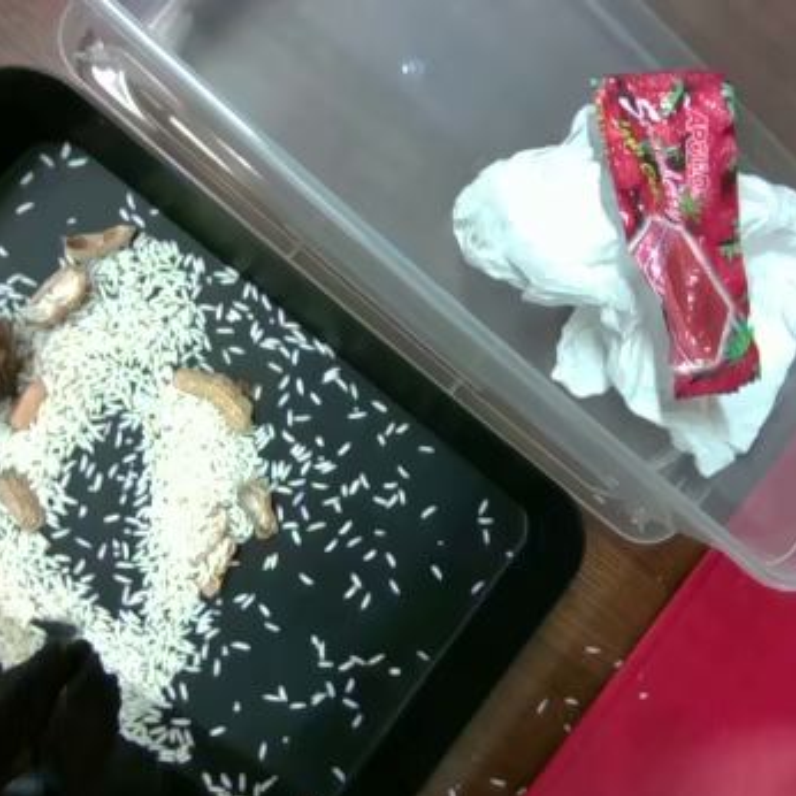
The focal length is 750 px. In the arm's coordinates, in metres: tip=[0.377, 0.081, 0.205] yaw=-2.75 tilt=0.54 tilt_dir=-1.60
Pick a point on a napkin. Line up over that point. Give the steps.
Napkin: at (587, 263)
Spot straight below the gripper: (345, 516)
Gap right in the picture ≈ 0.087 m
Gap up in the picture ≈ 0.100 m
Picture right, in the arm's axes = (cos(yaw), sin(yaw)) = (cos(-2.75), sin(-2.75)) = (-0.924, -0.382)
Picture up, in the arm's axes = (-sin(yaw), cos(yaw)) = (0.382, -0.924)
Move = gap right · picture right + gap up · picture up = 0.087 · (-0.924, -0.382) + 0.100 · (0.382, -0.924) = (-0.042, -0.126) m
New position = tip + move = (0.377, 0.081) + (-0.042, -0.126) = (0.335, -0.045) m
Length of the move = √((-0.042)² + (-0.126)²) = 0.133 m
Lined up before the move (within 0.02 m)? 0.133 ≥ 0.02, so no
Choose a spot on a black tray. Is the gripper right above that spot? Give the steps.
Black tray: at (507, 530)
Spot straight below the gripper: (345, 516)
Gap right in the picture ≈ 0.069 m
Gap up in the picture ≈ -0.007 m
Picture right, in the arm's axes = (cos(yaw), sin(yaw)) = (cos(-2.75), sin(-2.75)) = (-0.924, -0.382)
Picture up, in the arm's axes = (-sin(yaw), cos(yaw)) = (0.382, -0.924)
Move = gap right · picture right + gap up · picture up = 0.069 · (-0.924, -0.382) + (-0.007) · (0.382, -0.924) = (-0.066, -0.020) m
New position = tip + move = (0.377, 0.081) + (-0.066, -0.020) = (0.311, 0.061) m
Length of the move = √((-0.066)² + (-0.020)²) = 0.069 m
Lined up (within 0.02 m)? 0.069 ≥ 0.02, so no
